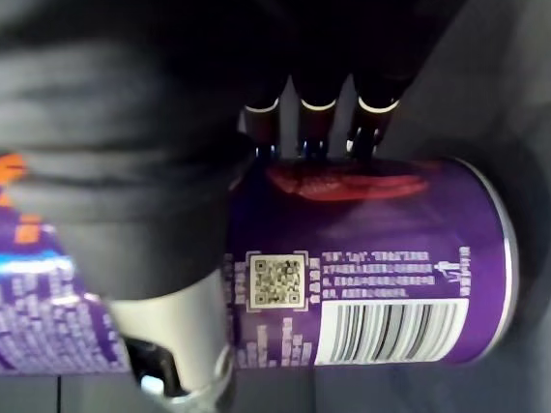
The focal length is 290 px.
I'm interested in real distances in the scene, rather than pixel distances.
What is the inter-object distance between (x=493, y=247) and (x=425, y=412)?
0.10 meters

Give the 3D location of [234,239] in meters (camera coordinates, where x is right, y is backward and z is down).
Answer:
(-0.012, -0.086, 0.010)

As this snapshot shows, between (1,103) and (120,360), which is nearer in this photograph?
(1,103)

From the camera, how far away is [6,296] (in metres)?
0.08

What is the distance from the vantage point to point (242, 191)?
0.303 feet

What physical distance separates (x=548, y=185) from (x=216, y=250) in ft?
0.35

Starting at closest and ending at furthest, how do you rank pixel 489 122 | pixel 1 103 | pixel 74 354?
pixel 1 103
pixel 74 354
pixel 489 122

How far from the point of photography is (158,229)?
0.05 metres

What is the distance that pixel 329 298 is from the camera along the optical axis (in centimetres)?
8.5

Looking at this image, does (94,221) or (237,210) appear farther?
(237,210)

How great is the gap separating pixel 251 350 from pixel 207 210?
0.05 meters

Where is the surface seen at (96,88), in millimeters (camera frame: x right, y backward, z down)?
(-25, -40, -16)

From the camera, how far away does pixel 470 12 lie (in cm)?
12.9

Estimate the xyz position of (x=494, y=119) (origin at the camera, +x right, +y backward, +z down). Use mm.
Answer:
(83, -116, -33)

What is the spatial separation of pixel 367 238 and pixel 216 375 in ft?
0.19

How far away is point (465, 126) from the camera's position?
0.13 m

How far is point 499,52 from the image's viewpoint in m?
0.12

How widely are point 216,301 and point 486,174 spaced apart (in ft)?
0.37

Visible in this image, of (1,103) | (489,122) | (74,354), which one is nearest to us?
(1,103)

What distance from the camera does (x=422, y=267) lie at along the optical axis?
0.09 m

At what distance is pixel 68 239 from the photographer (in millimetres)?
53

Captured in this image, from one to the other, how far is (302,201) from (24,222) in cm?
8.3

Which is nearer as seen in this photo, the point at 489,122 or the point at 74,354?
the point at 74,354
